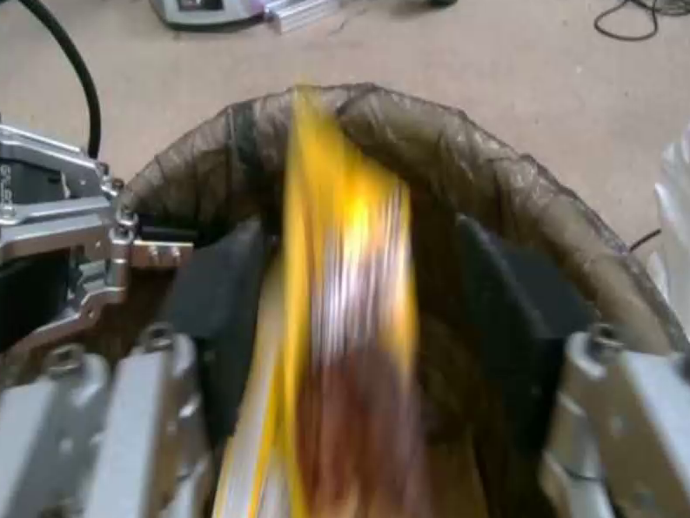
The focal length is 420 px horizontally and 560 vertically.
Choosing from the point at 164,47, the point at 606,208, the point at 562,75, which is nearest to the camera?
the point at 606,208

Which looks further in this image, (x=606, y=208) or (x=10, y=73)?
(x=10, y=73)

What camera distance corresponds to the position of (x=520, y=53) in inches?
47.23

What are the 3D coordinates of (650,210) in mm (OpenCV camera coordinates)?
(553, -67, 795)

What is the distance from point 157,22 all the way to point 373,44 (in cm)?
81.8

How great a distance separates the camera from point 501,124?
3.279 feet

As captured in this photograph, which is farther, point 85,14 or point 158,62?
point 85,14

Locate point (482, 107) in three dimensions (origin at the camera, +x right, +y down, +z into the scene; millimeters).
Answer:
(334, -277, 1046)

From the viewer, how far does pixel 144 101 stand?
1169 mm

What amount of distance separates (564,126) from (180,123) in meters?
0.929

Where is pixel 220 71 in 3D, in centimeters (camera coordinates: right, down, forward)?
(-37.1, -41.9, 124.1)

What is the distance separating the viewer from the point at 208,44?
1.363 metres

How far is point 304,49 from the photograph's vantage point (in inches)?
50.82

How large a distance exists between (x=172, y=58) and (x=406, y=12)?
0.771 m

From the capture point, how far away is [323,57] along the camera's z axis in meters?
1.259

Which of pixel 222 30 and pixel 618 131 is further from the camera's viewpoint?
pixel 222 30

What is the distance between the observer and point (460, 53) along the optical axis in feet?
3.981

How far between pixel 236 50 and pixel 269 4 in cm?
19.5

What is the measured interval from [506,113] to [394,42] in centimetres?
41.9

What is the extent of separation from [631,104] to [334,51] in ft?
2.517

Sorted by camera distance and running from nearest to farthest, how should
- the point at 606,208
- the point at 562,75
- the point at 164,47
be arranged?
the point at 606,208 < the point at 562,75 < the point at 164,47

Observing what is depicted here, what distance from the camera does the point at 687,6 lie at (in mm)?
1292

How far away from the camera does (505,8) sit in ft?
4.535
